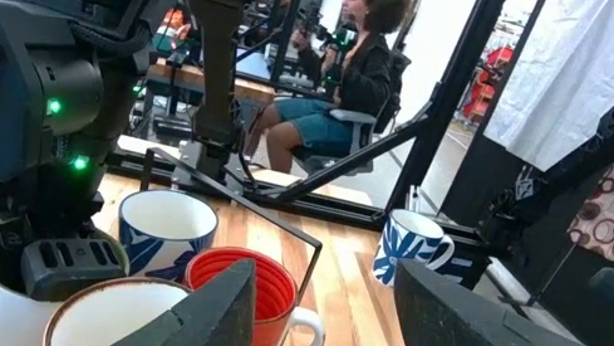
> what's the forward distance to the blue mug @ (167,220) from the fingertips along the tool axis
Roughly 23.9 cm
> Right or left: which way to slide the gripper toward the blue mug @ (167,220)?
Left
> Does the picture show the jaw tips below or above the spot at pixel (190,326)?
Above
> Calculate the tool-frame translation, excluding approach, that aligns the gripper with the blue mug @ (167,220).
12.4 cm left and 8.0 cm down
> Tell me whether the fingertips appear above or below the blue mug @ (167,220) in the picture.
Below
